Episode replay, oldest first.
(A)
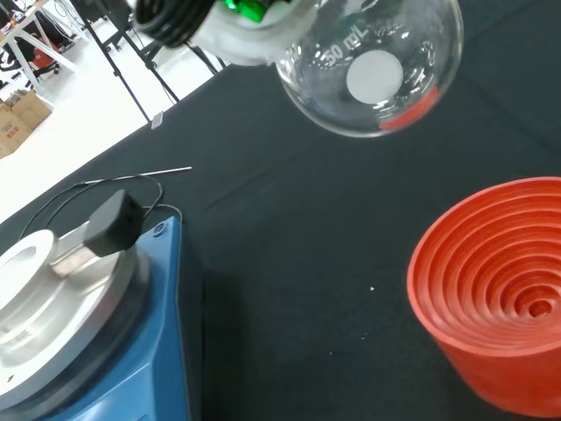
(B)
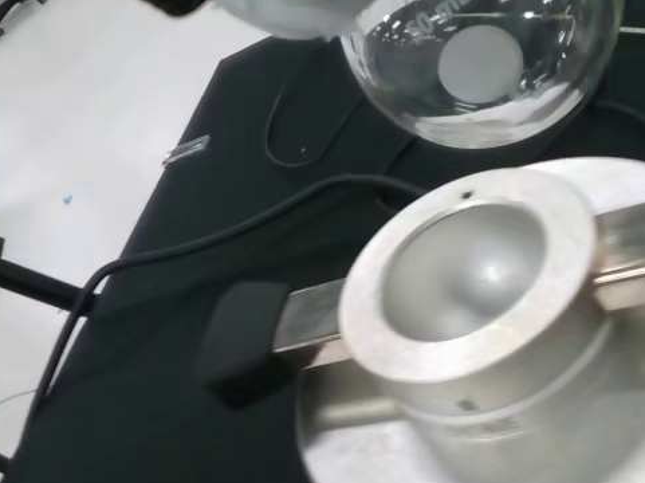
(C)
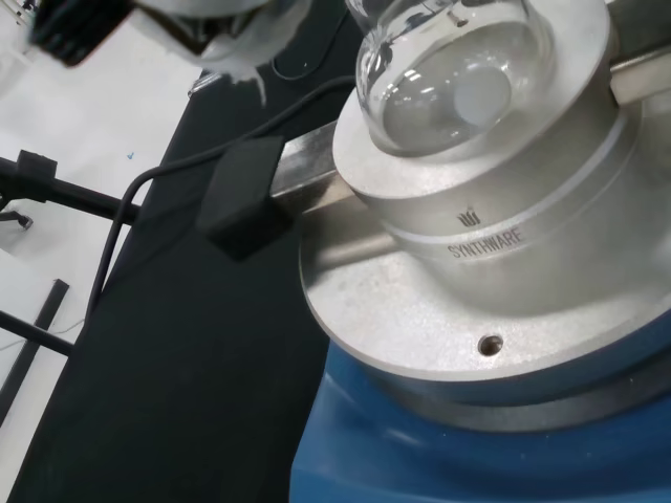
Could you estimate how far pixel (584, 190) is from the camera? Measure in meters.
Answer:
Approx. 0.149 m
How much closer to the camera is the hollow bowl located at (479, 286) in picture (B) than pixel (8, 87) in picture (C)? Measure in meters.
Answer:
5.093 m
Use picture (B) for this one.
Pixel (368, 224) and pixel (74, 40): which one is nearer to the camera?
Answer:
Pixel (368, 224)
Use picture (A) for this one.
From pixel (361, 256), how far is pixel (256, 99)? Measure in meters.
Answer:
Approx. 0.344 m
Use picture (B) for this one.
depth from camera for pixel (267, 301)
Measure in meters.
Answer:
Approx. 0.270 m
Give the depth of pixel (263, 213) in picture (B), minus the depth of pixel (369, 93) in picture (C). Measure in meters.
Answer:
0.369 m
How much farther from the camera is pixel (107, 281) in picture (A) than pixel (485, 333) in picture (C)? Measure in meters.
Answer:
0.177 m
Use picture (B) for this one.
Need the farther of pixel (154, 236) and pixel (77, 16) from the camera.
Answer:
Pixel (77, 16)
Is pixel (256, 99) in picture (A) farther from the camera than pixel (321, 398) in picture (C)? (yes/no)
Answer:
Yes
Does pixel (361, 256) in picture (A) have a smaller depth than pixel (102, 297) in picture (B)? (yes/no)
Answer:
Yes
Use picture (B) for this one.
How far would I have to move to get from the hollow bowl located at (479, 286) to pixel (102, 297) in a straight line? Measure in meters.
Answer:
Approx. 0.414 m
